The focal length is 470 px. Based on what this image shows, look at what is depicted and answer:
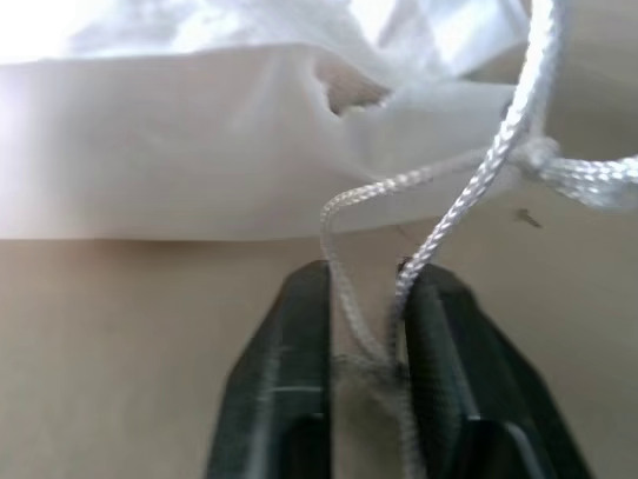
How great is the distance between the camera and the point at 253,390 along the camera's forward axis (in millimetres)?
64

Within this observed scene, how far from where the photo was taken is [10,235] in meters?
0.10

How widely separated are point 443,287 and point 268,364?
0.109 ft

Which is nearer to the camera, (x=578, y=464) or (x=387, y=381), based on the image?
(x=578, y=464)

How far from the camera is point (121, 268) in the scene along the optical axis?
104 millimetres

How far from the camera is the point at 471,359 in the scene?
0.217ft

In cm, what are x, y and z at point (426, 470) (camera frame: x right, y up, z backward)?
(1.6, -3.4, -6.7)

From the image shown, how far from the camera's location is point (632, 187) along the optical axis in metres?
0.08

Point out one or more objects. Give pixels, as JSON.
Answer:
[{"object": "white cord", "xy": [464, 198]}]

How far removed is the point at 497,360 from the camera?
0.219 feet

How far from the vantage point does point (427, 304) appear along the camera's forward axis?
7.8 centimetres

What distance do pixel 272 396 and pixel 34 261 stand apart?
2.96 inches

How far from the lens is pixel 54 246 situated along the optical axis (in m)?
0.11

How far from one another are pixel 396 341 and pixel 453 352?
1.8cm

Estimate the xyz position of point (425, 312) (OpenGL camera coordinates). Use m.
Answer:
(0.018, -0.012, -0.077)
